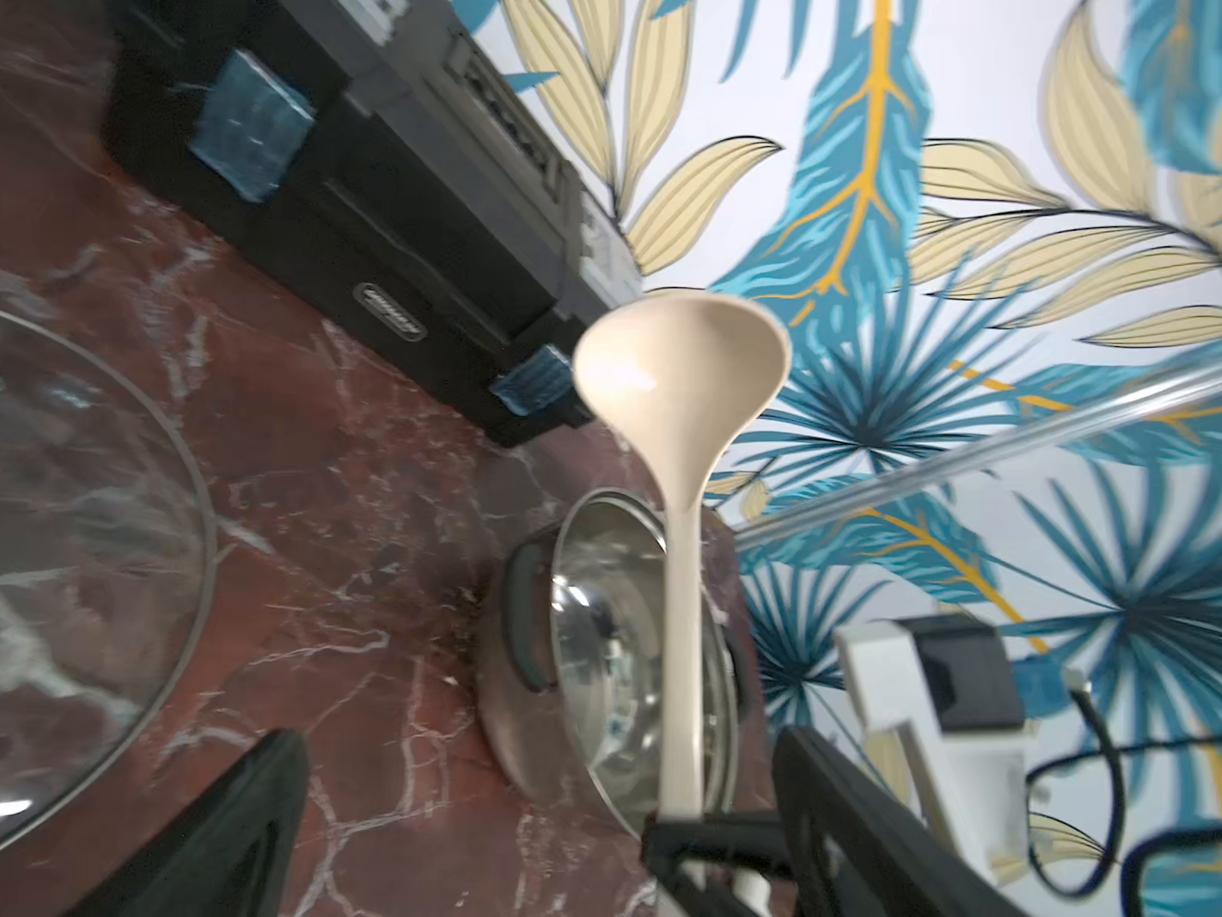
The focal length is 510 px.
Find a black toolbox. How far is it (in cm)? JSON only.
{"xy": [328, 125], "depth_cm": 30.6}
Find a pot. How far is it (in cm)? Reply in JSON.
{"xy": [573, 606], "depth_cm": 53.7}
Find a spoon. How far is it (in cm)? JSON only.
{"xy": [685, 358], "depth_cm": 23.7}
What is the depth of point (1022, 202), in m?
0.555
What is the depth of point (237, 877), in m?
0.078
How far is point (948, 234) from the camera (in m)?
0.585
